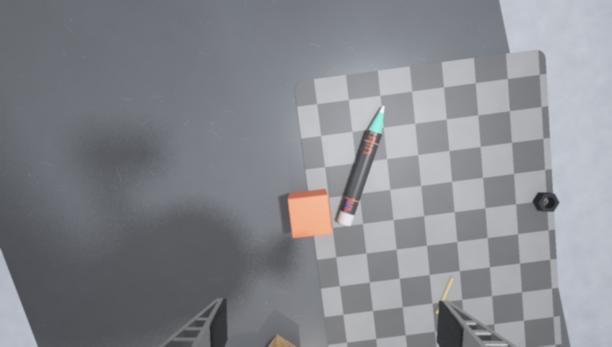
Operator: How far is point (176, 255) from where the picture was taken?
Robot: Point (176, 255) sits about 14.6 in away.
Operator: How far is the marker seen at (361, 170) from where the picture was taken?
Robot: The marker seen at (361, 170) sits about 13.5 in away.
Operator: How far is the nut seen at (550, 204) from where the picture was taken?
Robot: The nut seen at (550, 204) sits about 14.1 in away.
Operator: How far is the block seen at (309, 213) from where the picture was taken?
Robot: The block seen at (309, 213) sits about 12.8 in away.
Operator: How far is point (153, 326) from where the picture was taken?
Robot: Point (153, 326) sits about 14.9 in away.
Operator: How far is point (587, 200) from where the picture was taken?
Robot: Point (587, 200) sits about 46.0 in away.
